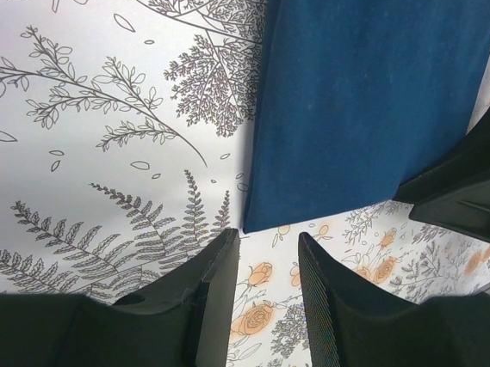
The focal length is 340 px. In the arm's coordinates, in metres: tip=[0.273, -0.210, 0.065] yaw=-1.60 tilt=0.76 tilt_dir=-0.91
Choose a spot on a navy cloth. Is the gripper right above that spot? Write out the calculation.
Navy cloth: at (372, 71)
Where the gripper would land: (213, 200)
Offset right in the picture ≈ 0.099 m
Offset up in the picture ≈ 0.064 m
Picture right, in the arm's axes = (cos(yaw), sin(yaw)) = (cos(-1.60), sin(-1.60)) = (-0.029, -1.000)
Picture up, in the arm's axes = (-sin(yaw), cos(yaw)) = (1.000, -0.029)
Move = offset right × picture right + offset up × picture up = 0.099 × (-0.029, -1.000) + 0.064 × (1.000, -0.029) = (0.061, -0.101) m
New position = tip + move = (0.273, -0.210) + (0.061, -0.101) = (0.334, -0.311) m
Distance to move = √(0.061² + (-0.101)²) = 0.118 m
Lined up (within 0.02 m)? 0.118 ≥ 0.02, so no
